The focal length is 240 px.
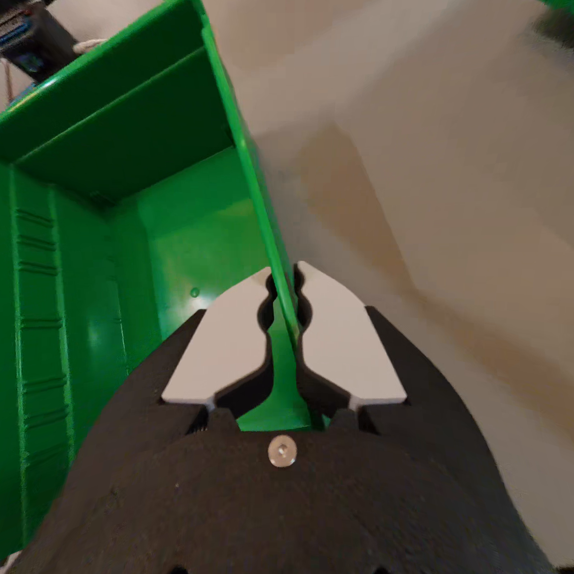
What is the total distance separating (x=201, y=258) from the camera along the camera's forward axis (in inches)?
9.14

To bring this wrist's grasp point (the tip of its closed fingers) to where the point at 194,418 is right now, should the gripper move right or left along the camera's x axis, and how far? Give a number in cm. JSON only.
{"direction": "left", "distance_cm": 2.1}

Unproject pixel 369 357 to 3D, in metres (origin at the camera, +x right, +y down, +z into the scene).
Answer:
(0.026, 0.022, 0.075)

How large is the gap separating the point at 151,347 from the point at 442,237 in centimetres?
26.9

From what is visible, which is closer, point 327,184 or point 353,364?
point 353,364

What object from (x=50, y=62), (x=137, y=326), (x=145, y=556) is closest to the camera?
(x=145, y=556)

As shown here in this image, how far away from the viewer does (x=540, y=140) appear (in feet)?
0.559

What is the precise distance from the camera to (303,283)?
112 millimetres

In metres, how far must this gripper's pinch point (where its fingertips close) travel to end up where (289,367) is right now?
0.088

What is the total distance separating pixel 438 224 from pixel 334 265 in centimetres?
8.2

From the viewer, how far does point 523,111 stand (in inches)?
6.91

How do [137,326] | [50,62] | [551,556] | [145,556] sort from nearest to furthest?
[145,556] < [551,556] < [137,326] < [50,62]

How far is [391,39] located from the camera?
8.30 inches

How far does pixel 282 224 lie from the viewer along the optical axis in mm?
216

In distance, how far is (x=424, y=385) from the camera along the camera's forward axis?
2.65 inches

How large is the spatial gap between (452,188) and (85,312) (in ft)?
1.059

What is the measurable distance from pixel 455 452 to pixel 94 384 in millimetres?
256

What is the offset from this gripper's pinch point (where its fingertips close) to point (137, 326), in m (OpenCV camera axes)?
(-0.146, 0.049, 0.094)

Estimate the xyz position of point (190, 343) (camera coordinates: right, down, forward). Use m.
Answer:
(-0.032, 0.019, 0.079)

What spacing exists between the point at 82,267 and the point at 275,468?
0.878 feet

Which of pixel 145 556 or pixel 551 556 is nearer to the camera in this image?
pixel 145 556

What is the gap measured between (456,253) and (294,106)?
7.66 inches

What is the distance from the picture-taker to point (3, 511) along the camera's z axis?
0.144 meters

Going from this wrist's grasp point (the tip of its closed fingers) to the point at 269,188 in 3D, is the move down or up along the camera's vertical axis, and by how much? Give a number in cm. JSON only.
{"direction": "up", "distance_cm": 8.3}

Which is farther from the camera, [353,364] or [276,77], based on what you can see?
[276,77]

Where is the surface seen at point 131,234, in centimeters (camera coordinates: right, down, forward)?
(-16.7, -5.7, 25.8)

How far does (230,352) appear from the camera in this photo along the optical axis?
0.077 metres
